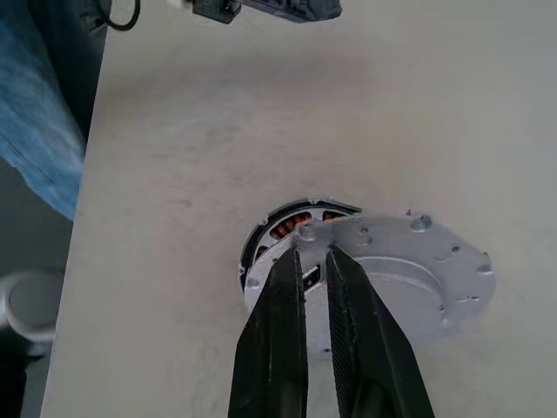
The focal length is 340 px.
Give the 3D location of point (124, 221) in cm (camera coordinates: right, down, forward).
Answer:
(-9.9, 0.8, 22.7)

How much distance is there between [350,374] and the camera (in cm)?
6.3

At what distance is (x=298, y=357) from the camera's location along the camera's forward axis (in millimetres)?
63

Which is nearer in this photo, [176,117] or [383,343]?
[383,343]

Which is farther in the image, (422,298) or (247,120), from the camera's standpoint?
(247,120)

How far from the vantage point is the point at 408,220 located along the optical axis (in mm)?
96

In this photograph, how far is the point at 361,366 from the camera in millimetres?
61

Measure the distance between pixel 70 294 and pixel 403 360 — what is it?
21.0 cm

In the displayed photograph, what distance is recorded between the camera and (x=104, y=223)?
0.227 meters

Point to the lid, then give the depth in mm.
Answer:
[410,269], 106 mm

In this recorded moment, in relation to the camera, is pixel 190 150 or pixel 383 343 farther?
pixel 190 150

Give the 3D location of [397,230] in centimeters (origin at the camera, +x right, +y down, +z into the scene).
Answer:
(3.5, 0.6, 9.8)

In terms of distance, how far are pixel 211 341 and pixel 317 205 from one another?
0.095 metres

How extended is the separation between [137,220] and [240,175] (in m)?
0.076

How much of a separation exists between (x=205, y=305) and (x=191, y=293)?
0.036 feet

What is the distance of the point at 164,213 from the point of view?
22.9cm

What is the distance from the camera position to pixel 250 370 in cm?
6.2

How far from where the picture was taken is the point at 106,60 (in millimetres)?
325
